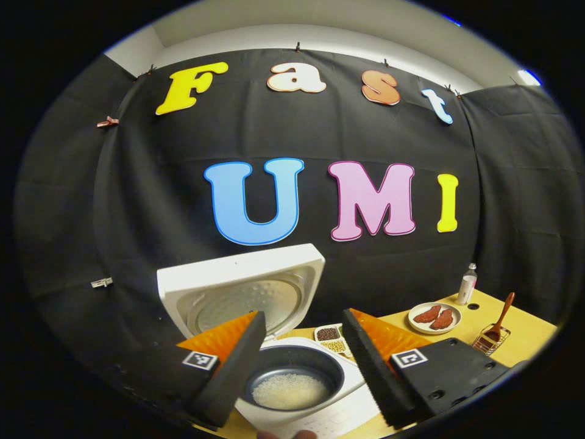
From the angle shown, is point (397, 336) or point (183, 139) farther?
point (183, 139)

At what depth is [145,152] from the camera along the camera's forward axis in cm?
54.2

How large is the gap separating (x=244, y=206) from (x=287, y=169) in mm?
186

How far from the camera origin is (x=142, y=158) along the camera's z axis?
21.21 inches

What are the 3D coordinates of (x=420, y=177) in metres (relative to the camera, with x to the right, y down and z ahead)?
(0.480, -0.185, 0.606)

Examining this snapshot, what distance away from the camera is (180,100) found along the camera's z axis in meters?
0.538

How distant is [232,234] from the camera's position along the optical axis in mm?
595

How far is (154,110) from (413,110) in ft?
3.543

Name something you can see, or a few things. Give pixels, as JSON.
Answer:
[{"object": "wooden spoon", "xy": [502, 317]}, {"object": "dark inner pot", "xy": [292, 381]}, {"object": "white rice cooker", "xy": [334, 402]}, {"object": "wire chopstick holder", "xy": [487, 344]}]

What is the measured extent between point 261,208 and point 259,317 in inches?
19.43

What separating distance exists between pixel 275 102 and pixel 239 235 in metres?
0.533

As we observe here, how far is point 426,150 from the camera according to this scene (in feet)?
1.952

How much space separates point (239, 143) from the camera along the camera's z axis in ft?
1.896

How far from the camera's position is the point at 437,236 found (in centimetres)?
63.2

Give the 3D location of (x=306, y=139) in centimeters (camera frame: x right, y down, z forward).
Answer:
(4.5, -29.9, 58.9)

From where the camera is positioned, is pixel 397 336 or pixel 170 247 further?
pixel 170 247

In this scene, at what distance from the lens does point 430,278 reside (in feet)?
2.133

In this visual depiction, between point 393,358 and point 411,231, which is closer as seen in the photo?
point 393,358
